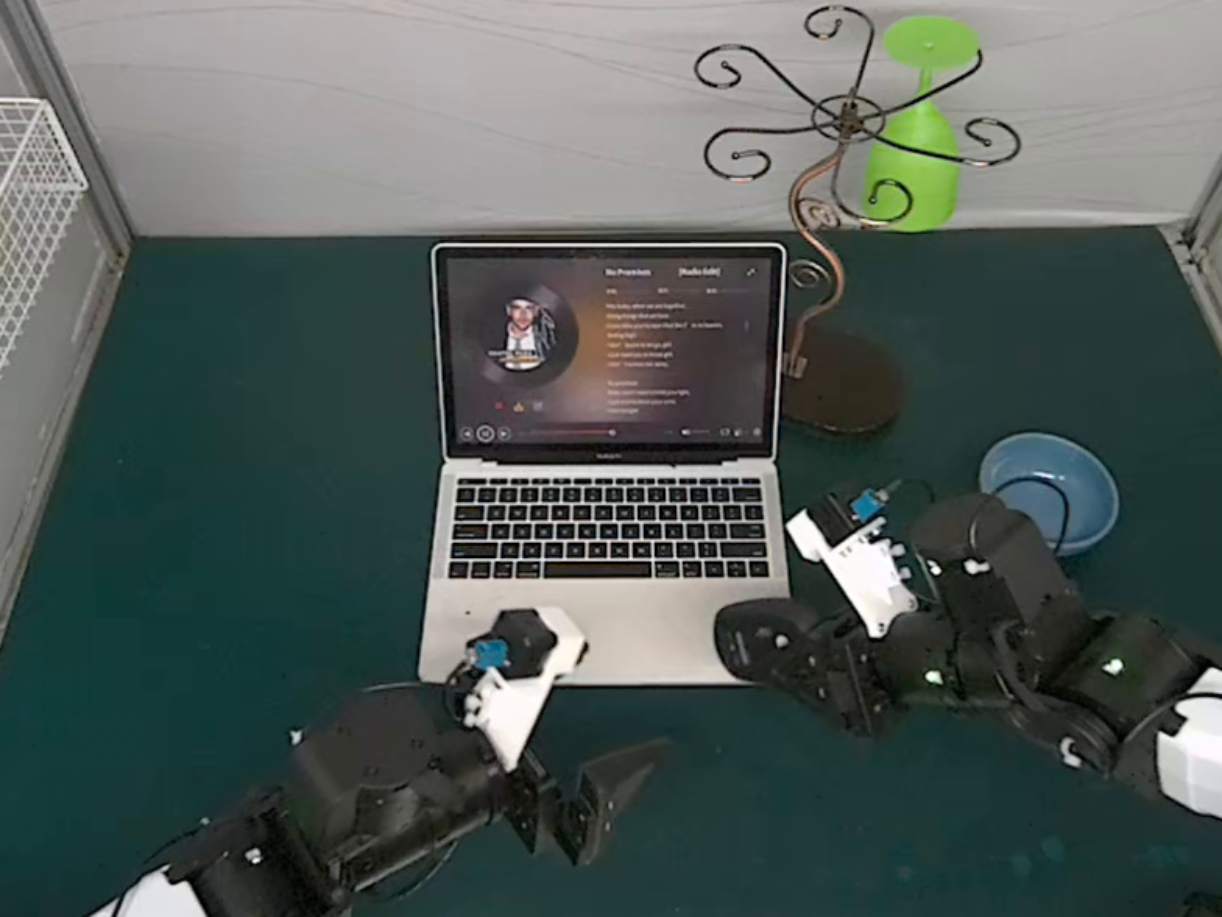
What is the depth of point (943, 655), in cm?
68.0
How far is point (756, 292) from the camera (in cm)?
99.4
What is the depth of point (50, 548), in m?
1.002
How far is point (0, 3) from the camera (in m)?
1.010
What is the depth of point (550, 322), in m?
0.998
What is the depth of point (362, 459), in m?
1.047
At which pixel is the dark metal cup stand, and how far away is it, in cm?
(840, 385), 110.6 cm
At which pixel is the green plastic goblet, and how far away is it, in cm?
(909, 169), 98.0 cm
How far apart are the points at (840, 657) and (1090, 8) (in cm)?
70.2
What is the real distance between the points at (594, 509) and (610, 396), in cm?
10.1
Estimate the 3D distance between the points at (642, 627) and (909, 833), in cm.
26.4
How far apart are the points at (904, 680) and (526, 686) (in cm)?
23.7
